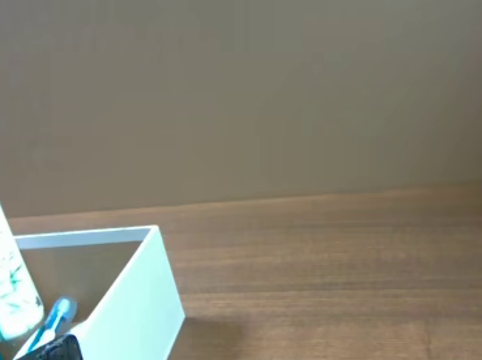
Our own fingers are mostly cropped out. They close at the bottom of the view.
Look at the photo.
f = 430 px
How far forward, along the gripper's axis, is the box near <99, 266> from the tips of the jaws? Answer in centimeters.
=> 25.4 cm
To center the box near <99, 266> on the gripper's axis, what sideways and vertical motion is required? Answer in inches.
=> Left by 7.2 in, down by 5.7 in
